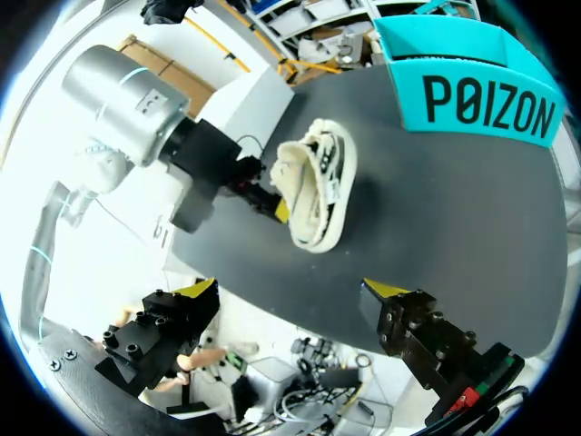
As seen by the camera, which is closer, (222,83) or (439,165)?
(439,165)

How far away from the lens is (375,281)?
253mm

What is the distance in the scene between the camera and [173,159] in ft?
0.511

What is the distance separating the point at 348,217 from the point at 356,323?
0.174m

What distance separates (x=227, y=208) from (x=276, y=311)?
1.049 ft

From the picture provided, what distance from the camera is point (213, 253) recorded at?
497 mm

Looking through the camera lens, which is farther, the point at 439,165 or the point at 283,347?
the point at 283,347

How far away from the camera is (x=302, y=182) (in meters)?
0.324

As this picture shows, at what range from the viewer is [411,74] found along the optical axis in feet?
0.583

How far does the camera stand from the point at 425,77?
0.170 m

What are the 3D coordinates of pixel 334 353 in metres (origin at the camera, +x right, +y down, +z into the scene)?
(0.216, 0.689, 0.760)

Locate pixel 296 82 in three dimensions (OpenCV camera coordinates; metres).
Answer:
(0.063, -1.599, 1.909)

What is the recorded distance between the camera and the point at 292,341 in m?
0.937

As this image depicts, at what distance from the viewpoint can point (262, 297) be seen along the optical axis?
0.357 metres

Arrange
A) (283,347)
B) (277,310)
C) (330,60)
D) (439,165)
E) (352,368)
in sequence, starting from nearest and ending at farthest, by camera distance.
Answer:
(439,165) → (277,310) → (352,368) → (283,347) → (330,60)

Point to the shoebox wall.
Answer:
(481,101)

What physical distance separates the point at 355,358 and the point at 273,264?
77.0 centimetres

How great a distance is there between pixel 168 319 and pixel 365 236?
0.284 meters
